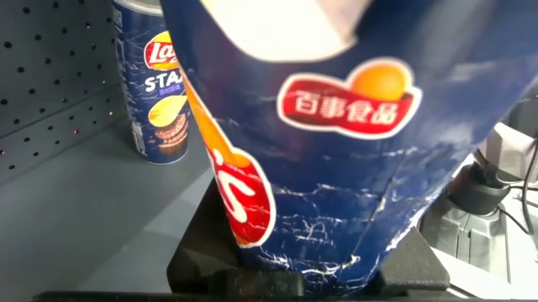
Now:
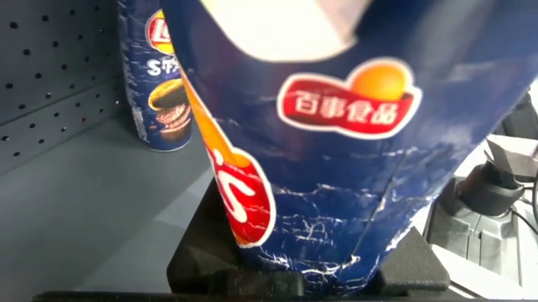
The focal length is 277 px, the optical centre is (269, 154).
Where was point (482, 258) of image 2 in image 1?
[472, 257]
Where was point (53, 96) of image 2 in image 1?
[47, 110]
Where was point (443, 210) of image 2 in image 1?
[433, 210]
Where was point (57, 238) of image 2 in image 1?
[52, 248]
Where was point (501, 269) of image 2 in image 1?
[490, 267]
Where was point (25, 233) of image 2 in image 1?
[21, 244]
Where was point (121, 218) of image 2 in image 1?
[115, 227]
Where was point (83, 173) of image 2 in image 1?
[77, 184]
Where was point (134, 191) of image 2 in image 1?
[128, 200]
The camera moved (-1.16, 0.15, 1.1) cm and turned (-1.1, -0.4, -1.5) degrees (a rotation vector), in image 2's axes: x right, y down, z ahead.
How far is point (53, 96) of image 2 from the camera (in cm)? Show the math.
In image 1: (47, 110)
Lens distortion: small
With the camera's turn undone = (47, 110) rotated by (1.1, 0.4, 1.5) degrees = (51, 99)
Parallax in y = 99 - 96 = 3 px, too small to triangulate
Estimated depth ≈ 28.7 cm
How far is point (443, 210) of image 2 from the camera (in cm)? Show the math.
In image 1: (433, 210)
Lens distortion: small
With the camera's turn undone = (433, 210) rotated by (1.1, 0.4, 1.5) degrees = (434, 209)
Parallax in x = 434 - 443 = -9 px, too small to triangulate
Estimated depth ≈ 51.8 cm
